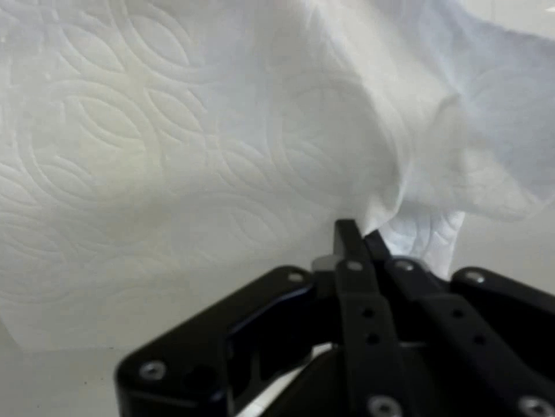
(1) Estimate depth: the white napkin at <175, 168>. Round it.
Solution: 18cm
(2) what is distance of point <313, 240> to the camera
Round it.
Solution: 20cm
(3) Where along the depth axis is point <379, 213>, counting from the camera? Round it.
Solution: 18cm
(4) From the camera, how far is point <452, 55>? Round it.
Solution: 16cm
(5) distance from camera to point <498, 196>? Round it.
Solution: 18cm
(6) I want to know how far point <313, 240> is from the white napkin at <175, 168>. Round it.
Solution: 7cm
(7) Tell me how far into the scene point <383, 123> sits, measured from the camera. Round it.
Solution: 16cm
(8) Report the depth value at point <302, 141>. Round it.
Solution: 17cm
